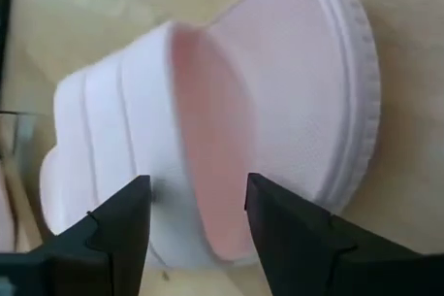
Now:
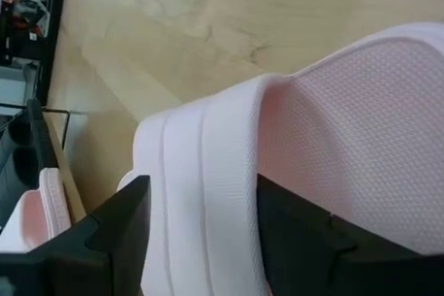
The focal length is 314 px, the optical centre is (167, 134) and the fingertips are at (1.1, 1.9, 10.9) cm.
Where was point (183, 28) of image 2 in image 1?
[107, 11]
